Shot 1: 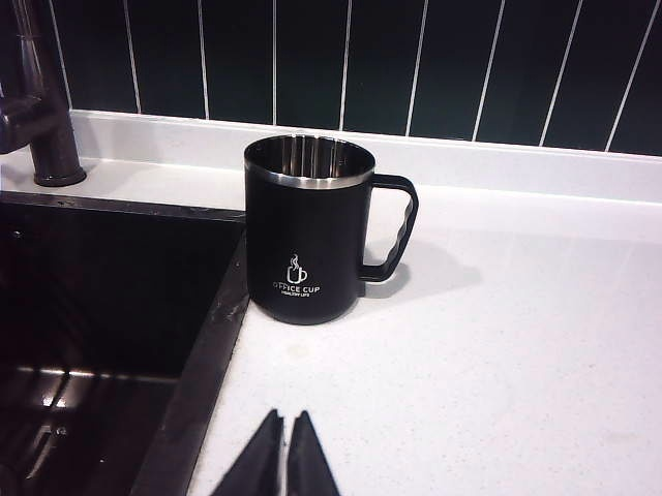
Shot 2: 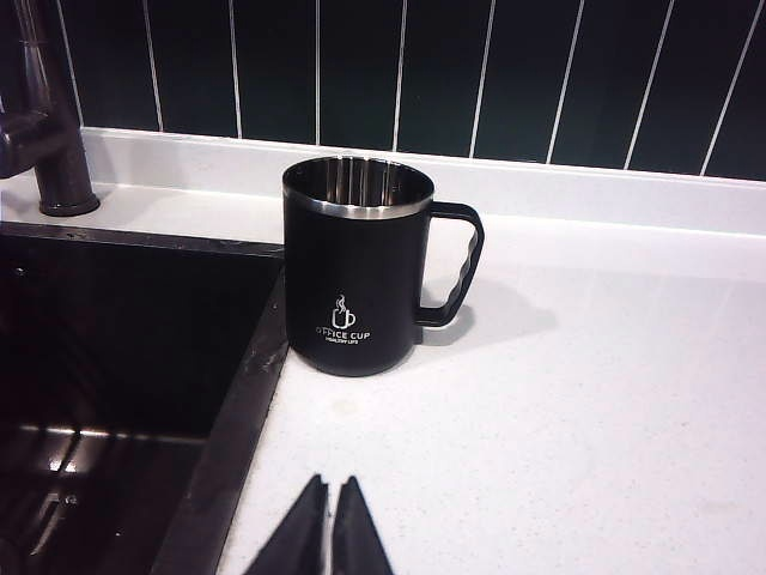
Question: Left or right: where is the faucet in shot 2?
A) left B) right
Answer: A

